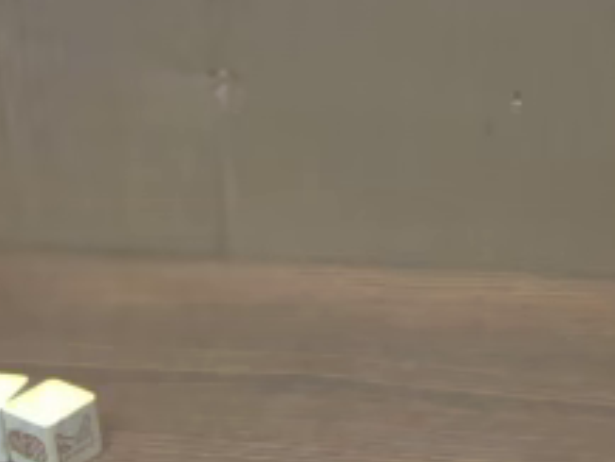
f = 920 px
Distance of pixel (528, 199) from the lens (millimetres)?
Maybe 602 mm.
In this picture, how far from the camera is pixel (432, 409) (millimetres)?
Approximately 463 mm.
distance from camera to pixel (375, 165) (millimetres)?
Approximately 614 mm.
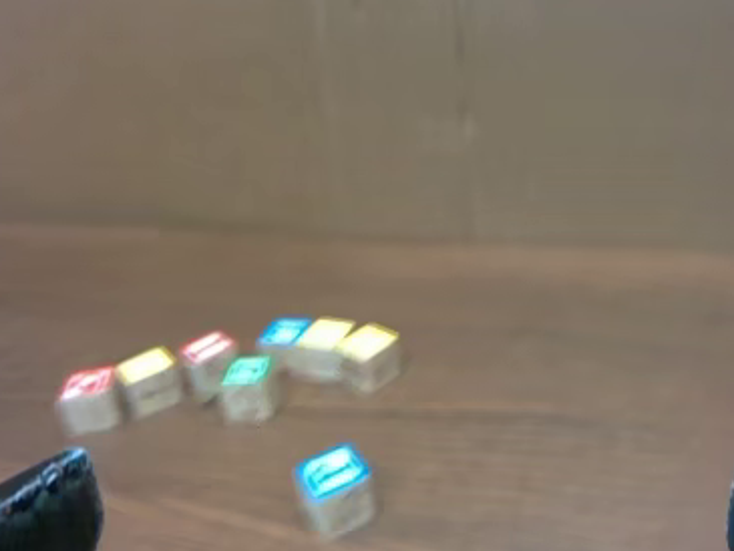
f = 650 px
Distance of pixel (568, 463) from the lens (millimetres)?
Maybe 363 mm.
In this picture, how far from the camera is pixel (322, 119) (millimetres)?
Approximately 661 mm.
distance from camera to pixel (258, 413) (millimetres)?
Approximately 434 mm.
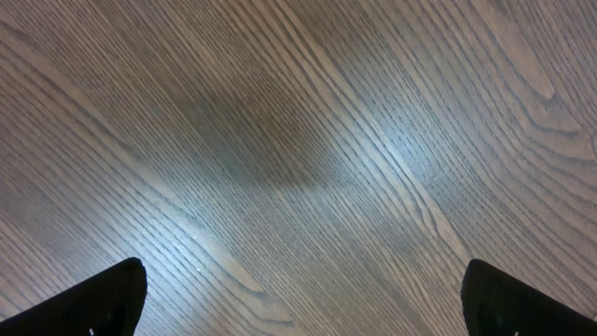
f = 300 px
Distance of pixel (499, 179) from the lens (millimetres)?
Maybe 245 mm.
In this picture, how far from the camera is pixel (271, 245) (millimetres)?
Approximately 255 mm.
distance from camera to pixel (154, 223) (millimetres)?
Approximately 249 mm.
